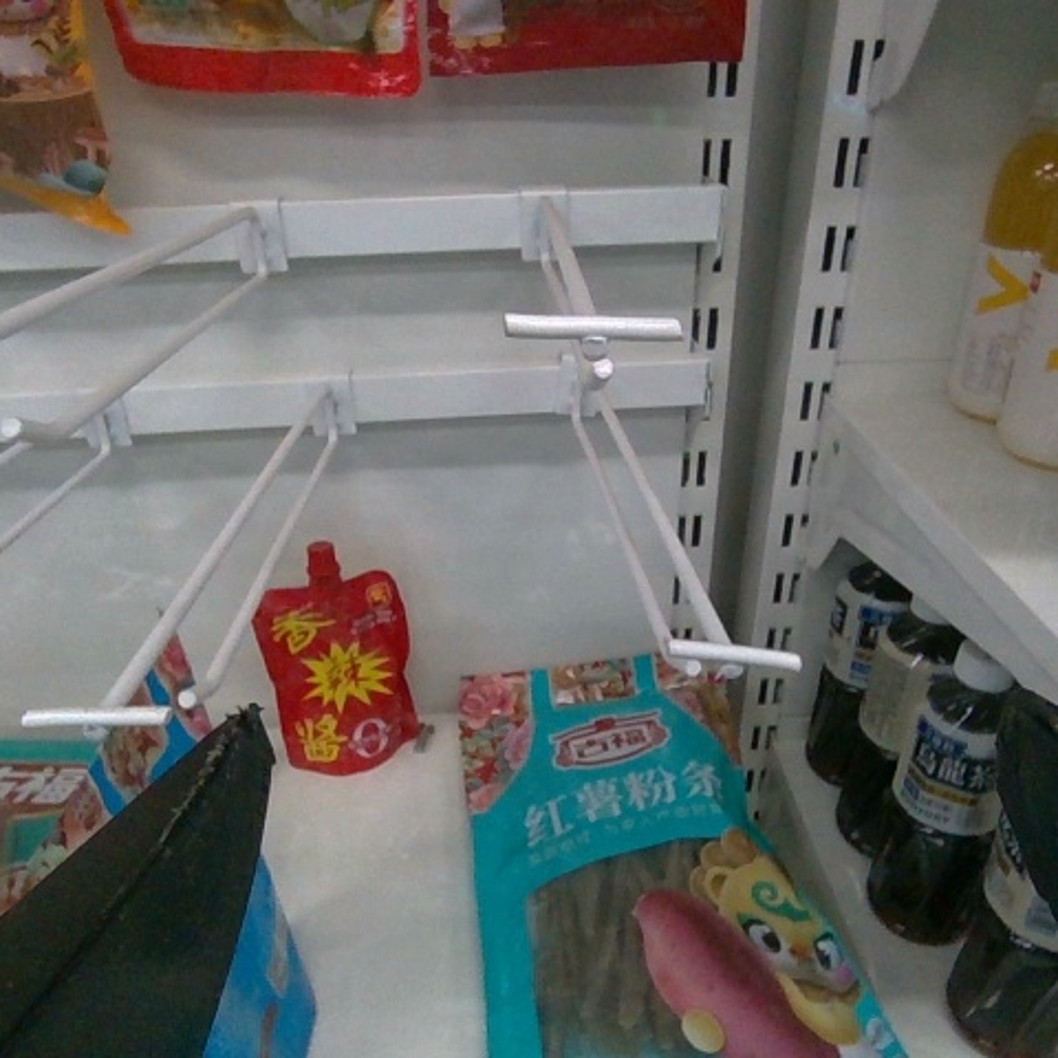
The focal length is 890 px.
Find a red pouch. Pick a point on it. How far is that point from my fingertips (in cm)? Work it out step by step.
Where the fingertips would meet: at (626, 751), depth ≈ 10.0 cm
Red pouch: at (336, 638), depth ≈ 57.9 cm
Ahead = object depth − fingertip depth = 57.9 − 10.0 = 47.9 cm
Right of the fingertips ≈ -14.8 cm
Down from the fingertips ≈ 3.4 cm
Distance = √(ahead² + right² + down²) = √(47.9² + (-14.8)² + 3.4²) = 50.2 cm
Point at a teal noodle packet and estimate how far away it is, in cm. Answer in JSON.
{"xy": [649, 931], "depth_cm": 45.2}
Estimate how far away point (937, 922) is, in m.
0.543
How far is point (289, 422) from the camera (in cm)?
52.1
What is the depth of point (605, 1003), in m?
0.431
